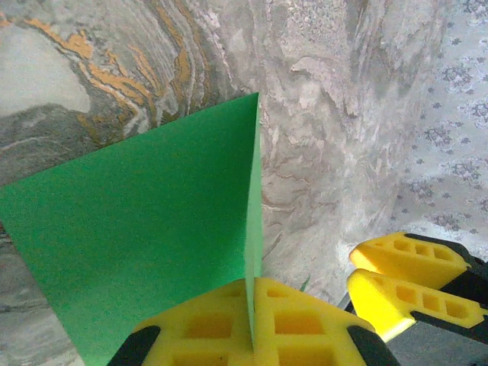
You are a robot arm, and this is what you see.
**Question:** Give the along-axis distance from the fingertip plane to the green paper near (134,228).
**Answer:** 7 mm

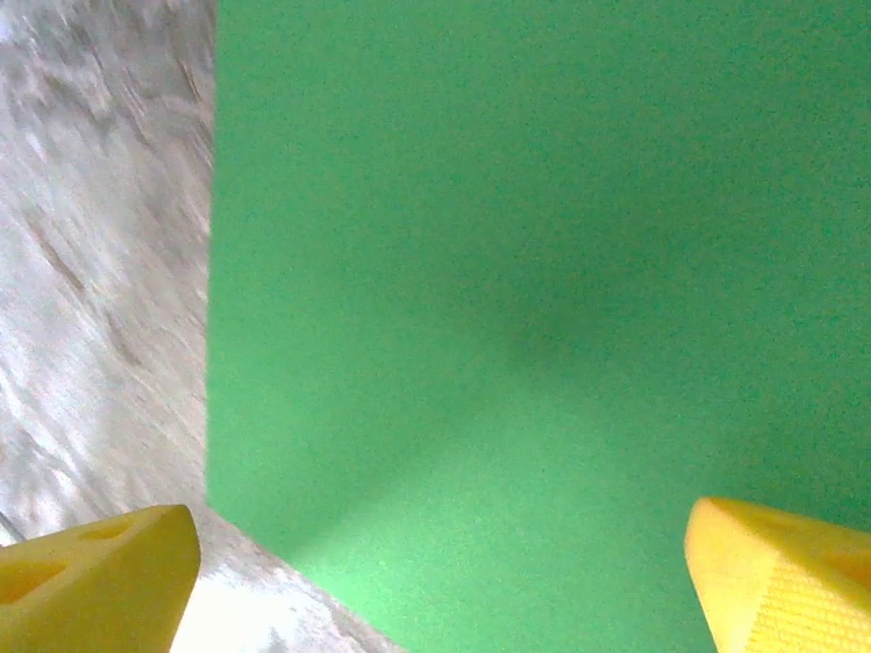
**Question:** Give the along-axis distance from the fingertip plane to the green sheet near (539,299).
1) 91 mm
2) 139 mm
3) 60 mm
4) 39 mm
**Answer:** 4)

